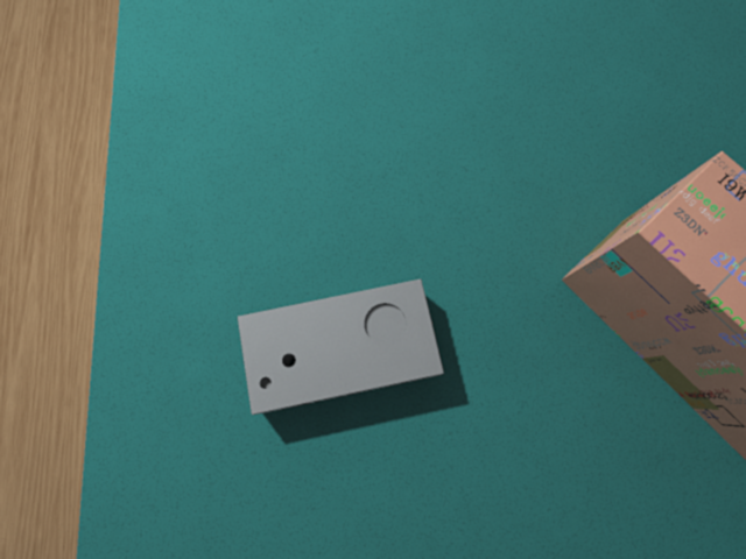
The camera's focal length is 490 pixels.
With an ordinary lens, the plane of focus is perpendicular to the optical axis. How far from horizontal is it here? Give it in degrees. 14 deg.
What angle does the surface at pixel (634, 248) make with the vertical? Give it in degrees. 0 deg.
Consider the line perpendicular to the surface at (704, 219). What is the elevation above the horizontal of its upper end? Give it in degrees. 90 deg.
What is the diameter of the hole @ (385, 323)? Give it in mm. 31mm.
